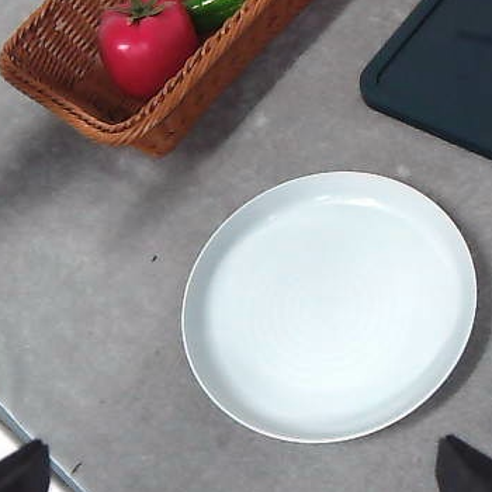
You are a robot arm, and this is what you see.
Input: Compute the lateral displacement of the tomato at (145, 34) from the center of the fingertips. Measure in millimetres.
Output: 70 mm to the left or so.
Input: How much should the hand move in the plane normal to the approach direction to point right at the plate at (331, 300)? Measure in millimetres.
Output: It's 56 mm to the right and 72 mm down.
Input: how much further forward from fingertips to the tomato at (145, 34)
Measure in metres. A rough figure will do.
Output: Roughly 0.39 m.
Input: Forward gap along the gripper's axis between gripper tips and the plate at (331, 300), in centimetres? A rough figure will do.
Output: I'd say 28 cm.
